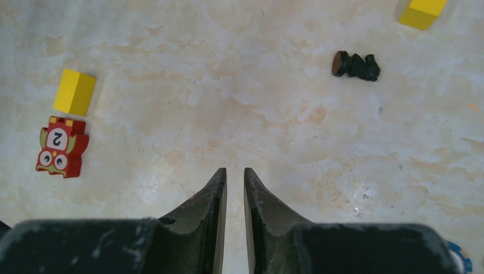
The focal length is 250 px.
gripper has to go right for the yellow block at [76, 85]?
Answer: No
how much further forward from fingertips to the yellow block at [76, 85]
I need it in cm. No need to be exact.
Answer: 15 centimeters
